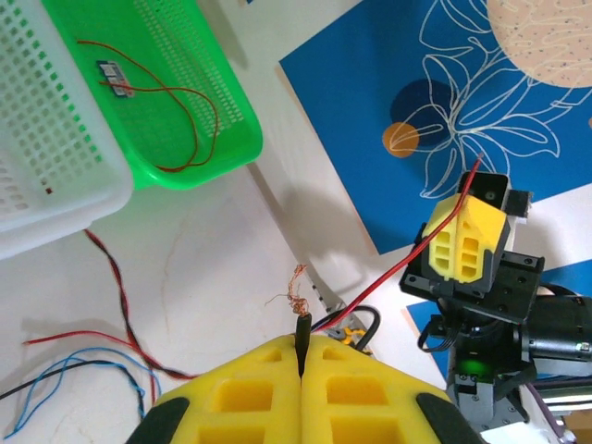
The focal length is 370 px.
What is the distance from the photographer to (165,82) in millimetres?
573

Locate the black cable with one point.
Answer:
[303, 328]

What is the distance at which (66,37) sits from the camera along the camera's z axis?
0.344 metres

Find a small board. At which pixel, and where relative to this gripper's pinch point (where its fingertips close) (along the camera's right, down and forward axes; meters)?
[111, 74], offset (-0.255, -0.236, 0.400)

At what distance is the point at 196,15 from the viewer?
1.794ft

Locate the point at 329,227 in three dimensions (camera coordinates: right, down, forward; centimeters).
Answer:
(6.8, 1.1, 74.9)

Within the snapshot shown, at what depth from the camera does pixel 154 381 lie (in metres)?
0.400

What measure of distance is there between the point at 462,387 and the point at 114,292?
14.68 inches

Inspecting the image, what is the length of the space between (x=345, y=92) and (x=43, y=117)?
46.0cm

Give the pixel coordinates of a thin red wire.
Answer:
(215, 125)

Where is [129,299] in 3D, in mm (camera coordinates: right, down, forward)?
(-189, 88, 409)

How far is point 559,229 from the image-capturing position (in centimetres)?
59.1

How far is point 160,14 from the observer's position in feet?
1.841

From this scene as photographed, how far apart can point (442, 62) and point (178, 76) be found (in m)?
0.421

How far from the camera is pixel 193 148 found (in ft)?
1.896

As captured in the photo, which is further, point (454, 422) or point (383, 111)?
point (383, 111)

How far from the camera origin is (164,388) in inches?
15.97

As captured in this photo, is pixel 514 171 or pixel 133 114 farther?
pixel 514 171

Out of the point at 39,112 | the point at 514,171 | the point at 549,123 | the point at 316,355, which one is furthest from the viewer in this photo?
the point at 514,171

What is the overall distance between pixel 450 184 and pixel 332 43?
317 mm
